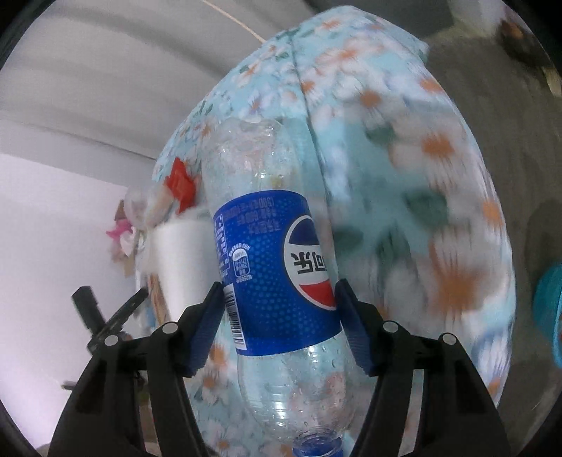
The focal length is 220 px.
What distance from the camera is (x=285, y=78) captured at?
0.185m

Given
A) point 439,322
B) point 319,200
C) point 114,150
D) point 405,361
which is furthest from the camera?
point 114,150

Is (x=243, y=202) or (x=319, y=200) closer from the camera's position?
(x=243, y=202)

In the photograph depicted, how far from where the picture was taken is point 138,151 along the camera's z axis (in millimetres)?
1143

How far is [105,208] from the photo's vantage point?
1.131 metres

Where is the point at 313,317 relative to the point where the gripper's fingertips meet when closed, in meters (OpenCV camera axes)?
(0.014, 0.000, -0.041)

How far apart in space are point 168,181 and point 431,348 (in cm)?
34.6

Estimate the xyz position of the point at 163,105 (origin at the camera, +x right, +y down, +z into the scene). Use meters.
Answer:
(-0.634, -0.699, 0.912)

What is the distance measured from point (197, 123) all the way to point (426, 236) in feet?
1.119

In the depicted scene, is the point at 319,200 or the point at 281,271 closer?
the point at 281,271

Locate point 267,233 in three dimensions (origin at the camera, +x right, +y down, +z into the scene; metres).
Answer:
(-0.005, 0.000, 0.095)

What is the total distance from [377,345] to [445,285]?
0.167 ft

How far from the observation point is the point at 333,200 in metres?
0.134

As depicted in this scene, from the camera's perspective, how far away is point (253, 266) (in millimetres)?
93

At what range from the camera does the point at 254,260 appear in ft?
0.307

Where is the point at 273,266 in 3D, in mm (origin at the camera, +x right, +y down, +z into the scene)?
(-3, 14, 92)

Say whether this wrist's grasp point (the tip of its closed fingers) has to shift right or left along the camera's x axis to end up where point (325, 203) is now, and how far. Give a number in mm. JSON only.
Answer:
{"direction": "right", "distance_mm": 29}

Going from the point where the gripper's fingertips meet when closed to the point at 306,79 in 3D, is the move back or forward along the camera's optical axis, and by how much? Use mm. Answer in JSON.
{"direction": "forward", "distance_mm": 38}

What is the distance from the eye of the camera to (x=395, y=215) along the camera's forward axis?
0.106 m

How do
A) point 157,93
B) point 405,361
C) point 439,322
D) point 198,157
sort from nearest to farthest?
point 405,361
point 439,322
point 198,157
point 157,93

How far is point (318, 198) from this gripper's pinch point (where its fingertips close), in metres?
0.066

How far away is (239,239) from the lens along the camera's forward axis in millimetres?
97

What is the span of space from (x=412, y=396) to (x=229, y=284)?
0.402 ft

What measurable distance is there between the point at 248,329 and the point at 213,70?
1.152 metres

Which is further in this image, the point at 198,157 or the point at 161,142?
the point at 161,142

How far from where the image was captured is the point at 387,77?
116mm

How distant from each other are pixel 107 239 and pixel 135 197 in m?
1.491
